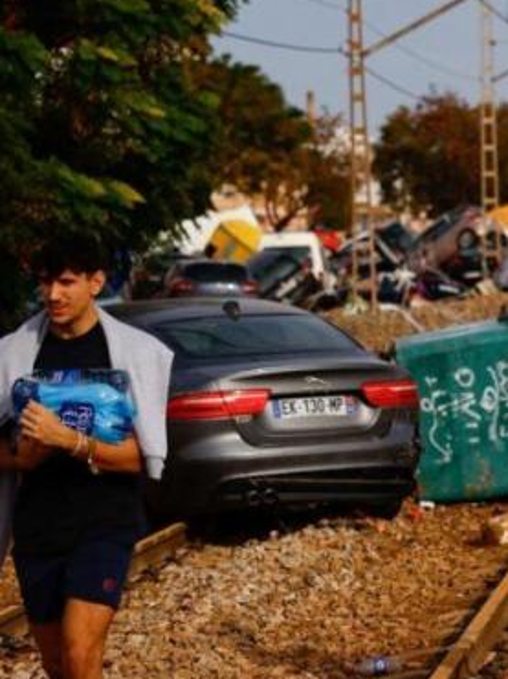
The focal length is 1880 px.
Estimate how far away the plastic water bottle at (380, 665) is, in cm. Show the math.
Edge pixels: (354, 669), (400, 663)
Real span ≈ 19.8 cm
Apparent span = √((400 - 354)² + (669 - 663)²) = 46 px
Depth = focal length × real span / apparent span = 1880 × 19.8 / 46 = 809.2 cm
